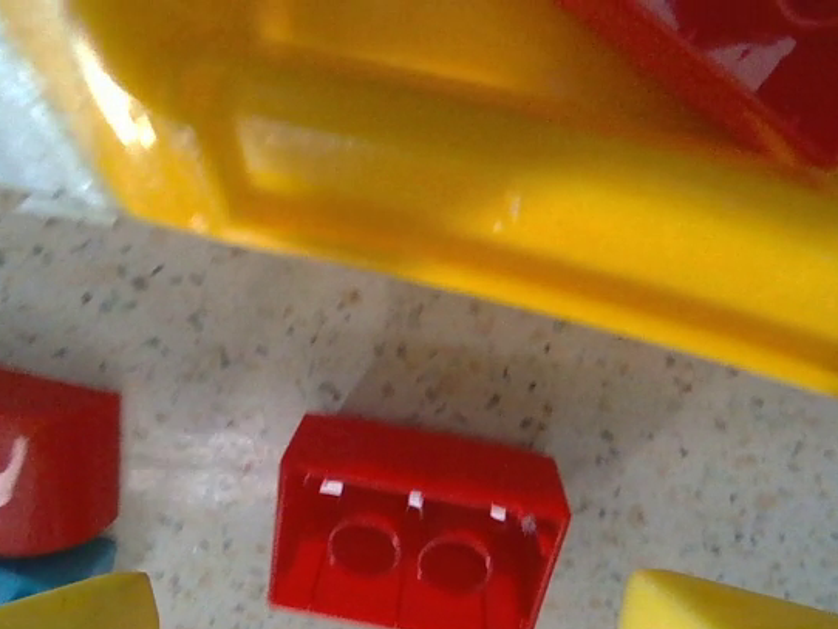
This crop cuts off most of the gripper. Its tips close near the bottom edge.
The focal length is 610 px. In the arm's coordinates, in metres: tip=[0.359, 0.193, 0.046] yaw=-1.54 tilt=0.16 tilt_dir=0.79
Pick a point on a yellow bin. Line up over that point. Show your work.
Yellow bin: at (466, 146)
Going straight down, the gripper lands at: (394, 551)
Offset right in the picture ≈ 0.010 m
Offset up in the picture ≈ 0.066 m
Picture right, in the arm's axes = (cos(yaw), sin(yaw)) = (cos(-1.54), sin(-1.54)) = (0.031, -1.000)
Picture up, in the arm's axes = (-sin(yaw), cos(yaw)) = (1.000, 0.031)
Move = offset right × picture right + offset up × picture up = 0.010 × (0.031, -1.000) + 0.066 × (1.000, 0.031) = (0.066, -0.008) m
Target = tip + move = (0.359, 0.193) + (0.066, -0.008) = (0.425, 0.185) m
Length of the move = √(0.066² + (-0.008)²) = 0.066 m
Already lined up (within 0.02 m)? 0.066 ≥ 0.02, so no
